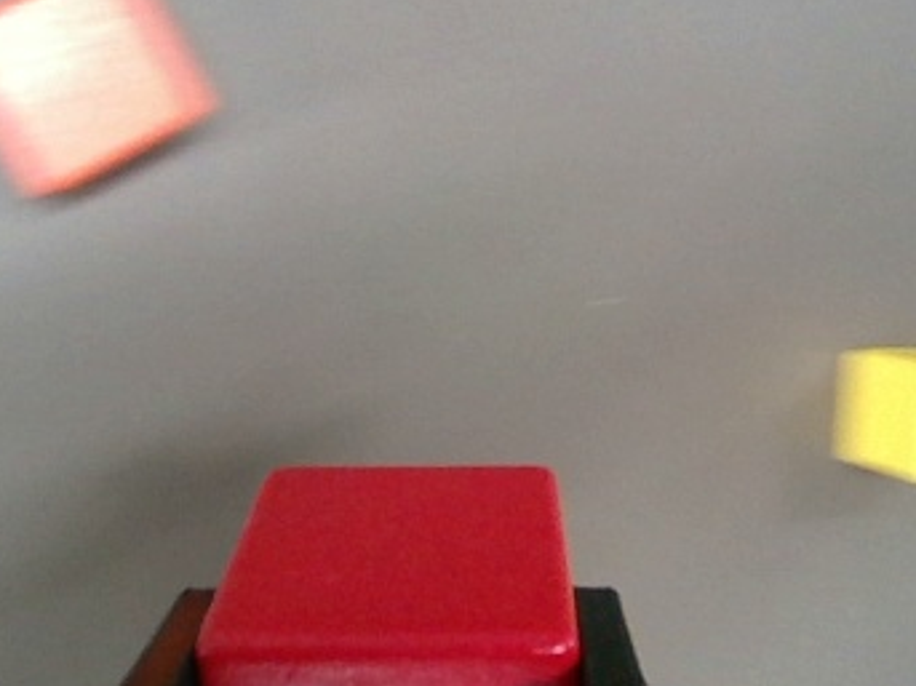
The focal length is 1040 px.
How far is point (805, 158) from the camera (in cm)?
44.4
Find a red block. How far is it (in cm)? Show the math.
Location: (388, 652)
Edge pixels: (201, 673), (575, 673)
Size in the image = 575 - 201 = 374 px
True size ≈ 4.9 cm
Depth = focal length * true size / size in the image = 1040 * 4.9 / 374 = 13.6 cm
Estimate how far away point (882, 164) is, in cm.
46.1
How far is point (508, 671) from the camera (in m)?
0.134
